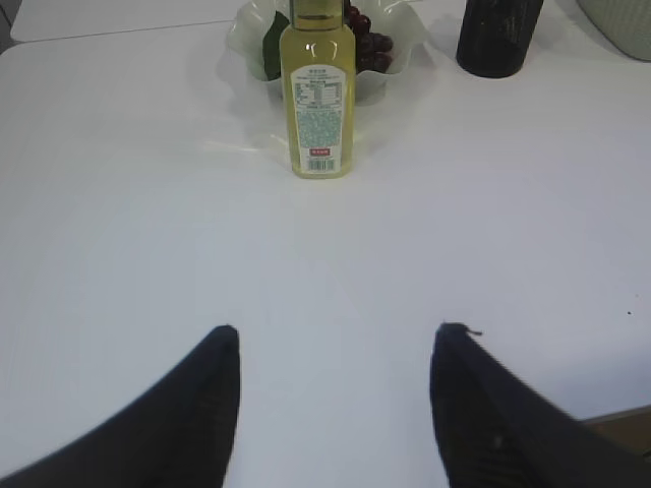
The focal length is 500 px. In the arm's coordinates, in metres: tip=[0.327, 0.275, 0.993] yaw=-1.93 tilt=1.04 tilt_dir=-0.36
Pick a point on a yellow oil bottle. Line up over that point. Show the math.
Yellow oil bottle: at (320, 101)
Where the gripper would land: below the picture
Error right in the picture ≈ -0.009 m
Error up in the picture ≈ 0.290 m
Picture right, in the arm's axes = (cos(yaw), sin(yaw)) = (cos(-1.93), sin(-1.93)) = (-0.352, -0.936)
Picture up, in the arm's axes = (-sin(yaw), cos(yaw)) = (0.936, -0.352)
Move = error right · picture right + error up · picture up = -0.009 · (-0.352, -0.936) + 0.290 · (0.936, -0.352) = (0.275, -0.094) m
New position = tip + move = (0.327, 0.275) + (0.275, -0.094) = (0.602, 0.181) m
Distance to move = √(0.275² + (-0.094)²) = 0.291 m
Lined up already (within 0.02 m)? 0.291 ≥ 0.02, so no
